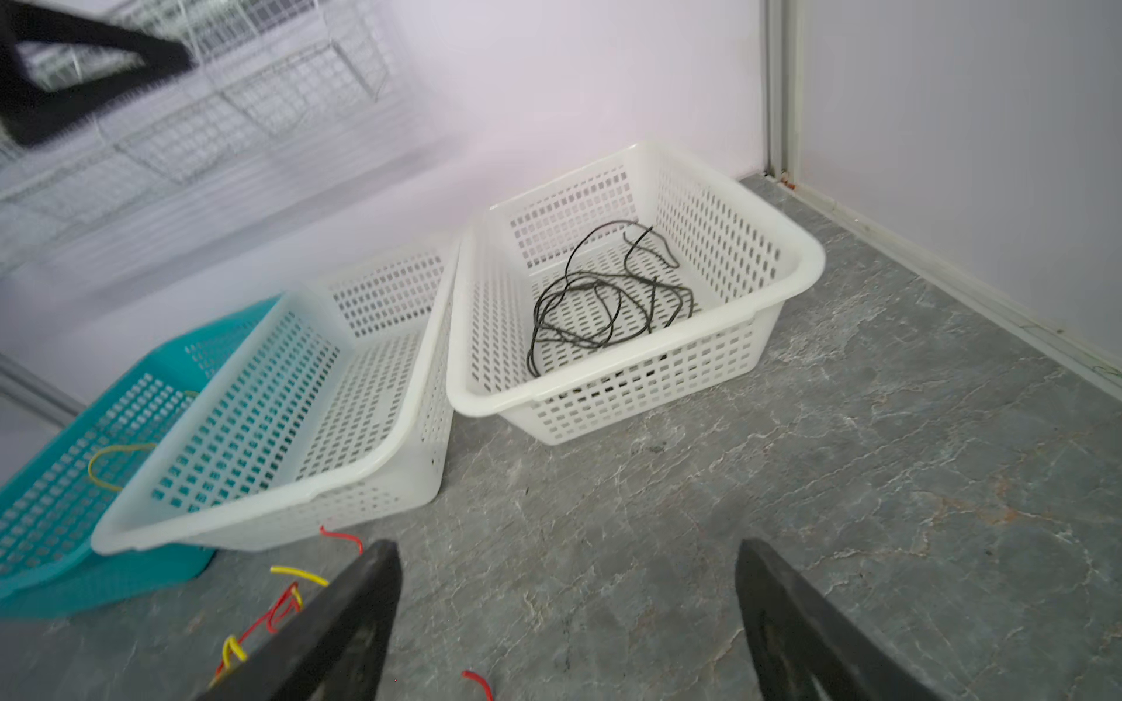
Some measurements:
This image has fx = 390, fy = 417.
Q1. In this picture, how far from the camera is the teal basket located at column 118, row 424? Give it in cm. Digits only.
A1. 51.0

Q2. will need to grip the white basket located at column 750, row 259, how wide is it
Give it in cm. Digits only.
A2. 26.3

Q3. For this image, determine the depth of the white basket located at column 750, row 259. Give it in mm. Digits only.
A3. 315

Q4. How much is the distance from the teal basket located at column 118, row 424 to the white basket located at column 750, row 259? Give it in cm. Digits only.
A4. 77.2

